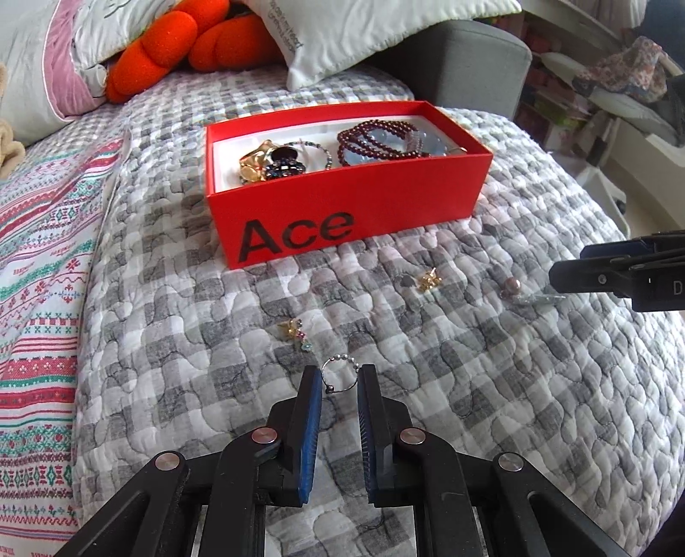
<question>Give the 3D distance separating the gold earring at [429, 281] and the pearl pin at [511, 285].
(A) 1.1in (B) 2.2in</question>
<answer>B</answer>
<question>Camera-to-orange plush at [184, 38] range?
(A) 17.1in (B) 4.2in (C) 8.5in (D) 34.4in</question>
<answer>A</answer>
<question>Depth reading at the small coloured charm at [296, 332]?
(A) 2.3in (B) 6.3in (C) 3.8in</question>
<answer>B</answer>
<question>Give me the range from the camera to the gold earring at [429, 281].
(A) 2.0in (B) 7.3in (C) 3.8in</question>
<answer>B</answer>
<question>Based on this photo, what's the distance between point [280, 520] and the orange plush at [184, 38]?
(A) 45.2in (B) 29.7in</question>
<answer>B</answer>
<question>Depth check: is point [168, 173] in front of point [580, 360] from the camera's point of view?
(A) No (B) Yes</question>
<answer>A</answer>
